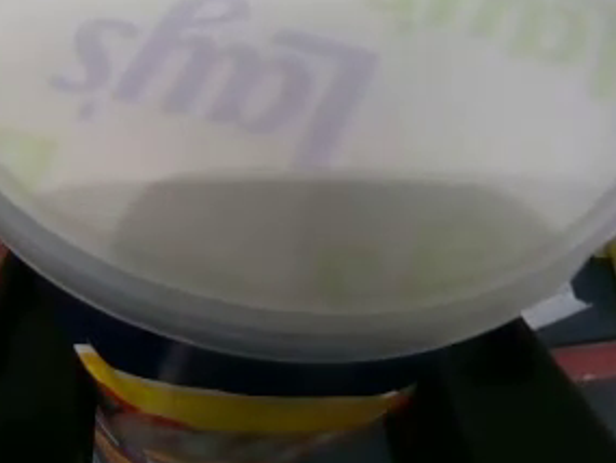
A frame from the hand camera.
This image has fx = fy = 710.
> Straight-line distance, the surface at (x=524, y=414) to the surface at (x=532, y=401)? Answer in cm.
About 0.2 cm.
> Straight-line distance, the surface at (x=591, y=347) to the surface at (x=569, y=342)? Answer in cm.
About 2.5 cm.
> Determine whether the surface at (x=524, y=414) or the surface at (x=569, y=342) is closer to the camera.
Looks like the surface at (x=524, y=414).
